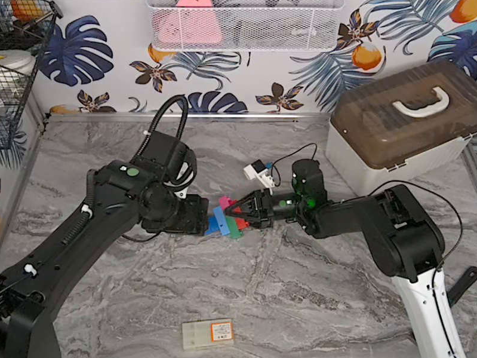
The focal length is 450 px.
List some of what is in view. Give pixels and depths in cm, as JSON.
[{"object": "brown lidded storage box", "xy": [434, 106], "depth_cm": 96.7}, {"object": "pink triangle object", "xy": [194, 20], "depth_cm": 91.9}]
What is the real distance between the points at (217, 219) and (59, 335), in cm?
38.8
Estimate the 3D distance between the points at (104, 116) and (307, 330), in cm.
80.5
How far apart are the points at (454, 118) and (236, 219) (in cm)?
52.3
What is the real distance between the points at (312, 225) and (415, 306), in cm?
28.1
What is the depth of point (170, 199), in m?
0.709
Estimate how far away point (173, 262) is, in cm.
96.6
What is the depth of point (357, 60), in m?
1.138
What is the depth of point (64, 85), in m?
1.200
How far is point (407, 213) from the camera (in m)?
0.688
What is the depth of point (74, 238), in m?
0.507
